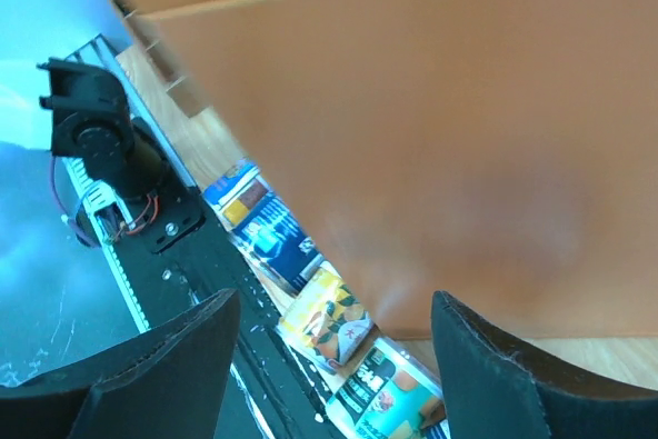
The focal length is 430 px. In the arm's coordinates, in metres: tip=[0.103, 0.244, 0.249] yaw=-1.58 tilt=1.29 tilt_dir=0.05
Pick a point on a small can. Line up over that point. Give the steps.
Small can: pixel (381, 407)
Going straight down, the gripper lands at: (397, 372)
Offset right in the image: about -0.013 m
Offset up in the image: about -0.022 m
Image right, in the arm's axes = (cos(yaw), sin(yaw)) = (cos(-1.58), sin(-1.58)) = (-0.009, -1.000)
Image up, in the arm's axes = (-sin(yaw), cos(yaw)) = (1.000, -0.009)
Move = offset right * image right + offset up * image up = -0.013 * (-0.009, -1.000) + (-0.022) * (1.000, -0.009) = (-0.022, 0.013) m
New position = tip + move = (0.103, 0.244) + (-0.022, 0.013) = (0.081, 0.257) m
Length of the move = sqrt((-0.022)^2 + 0.013^2) = 0.026 m
Lined up before the move (within 0.02 m)? 0.026 >= 0.02, so no
